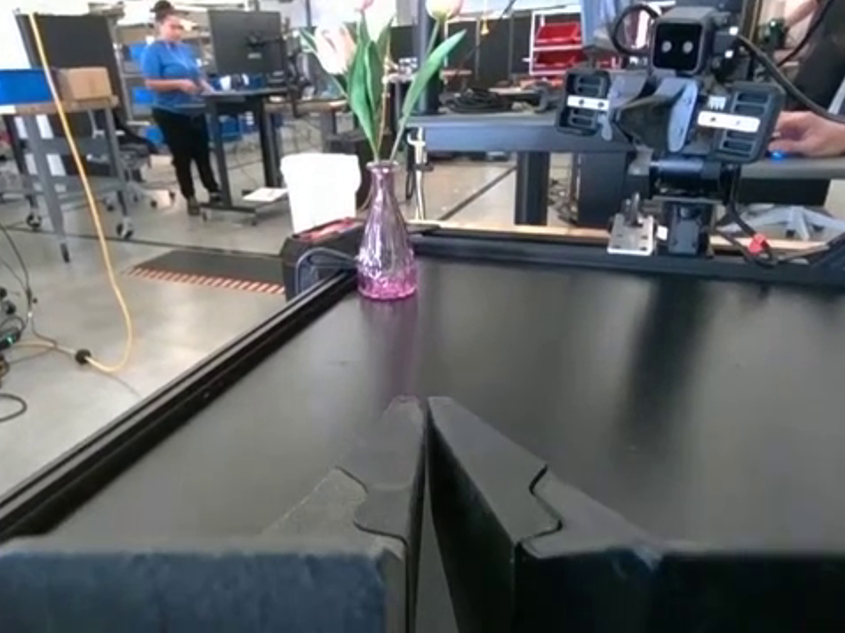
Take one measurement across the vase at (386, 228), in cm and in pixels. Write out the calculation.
Actual size ~ 14.2 cm
Edges: (386, 163), (386, 298)
Apparent size = 298 - 163 = 135 px
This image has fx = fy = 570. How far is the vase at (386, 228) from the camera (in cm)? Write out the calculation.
Distance = focal length * actual size / apparent size = 570 * 14.2 / 135 = 60.0 cm
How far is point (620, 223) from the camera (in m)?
0.778
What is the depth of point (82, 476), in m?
0.370
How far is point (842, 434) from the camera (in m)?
0.376
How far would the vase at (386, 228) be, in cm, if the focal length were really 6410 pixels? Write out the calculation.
Distance = focal length * actual size / apparent size = 6410 * 14.2 / 135 = 674.2 cm
